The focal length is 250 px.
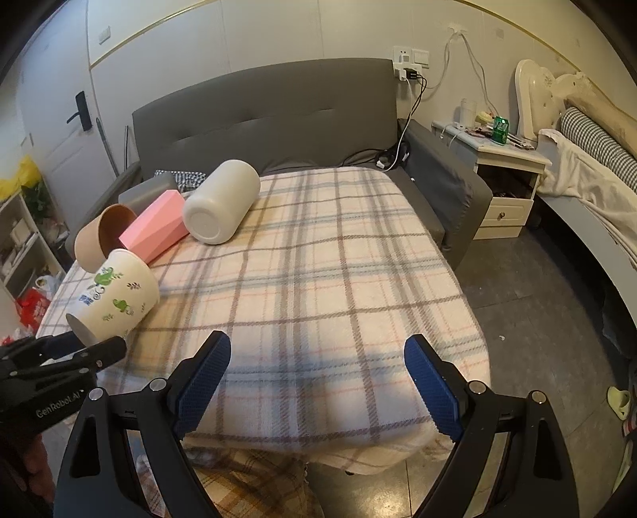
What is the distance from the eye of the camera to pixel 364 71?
2.273ft

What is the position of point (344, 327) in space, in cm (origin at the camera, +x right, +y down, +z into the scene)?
(2.0, 4.6, 18.4)

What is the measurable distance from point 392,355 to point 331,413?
0.196ft

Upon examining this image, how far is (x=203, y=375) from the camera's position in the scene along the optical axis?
0.079m

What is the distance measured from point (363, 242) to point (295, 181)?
0.616 ft

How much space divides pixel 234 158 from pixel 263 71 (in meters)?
0.378

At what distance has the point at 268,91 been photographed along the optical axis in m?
0.737

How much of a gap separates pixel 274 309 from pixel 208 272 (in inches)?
3.68

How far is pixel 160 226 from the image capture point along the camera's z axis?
24.8cm

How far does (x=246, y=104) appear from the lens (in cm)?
76.4

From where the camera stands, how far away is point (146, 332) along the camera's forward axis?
188 mm

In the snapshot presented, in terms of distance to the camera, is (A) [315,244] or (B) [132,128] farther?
(B) [132,128]

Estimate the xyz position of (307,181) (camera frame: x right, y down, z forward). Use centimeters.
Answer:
(-1.7, -13.8, 37.5)

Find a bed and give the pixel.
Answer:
(589, 179)

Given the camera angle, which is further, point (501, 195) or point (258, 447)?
point (501, 195)

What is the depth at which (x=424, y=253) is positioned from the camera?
235 mm

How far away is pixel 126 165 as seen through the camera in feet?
2.991

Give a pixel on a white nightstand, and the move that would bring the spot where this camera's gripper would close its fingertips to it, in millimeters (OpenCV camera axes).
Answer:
(506, 179), offset (927, -469, 765)

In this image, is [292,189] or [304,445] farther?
[292,189]
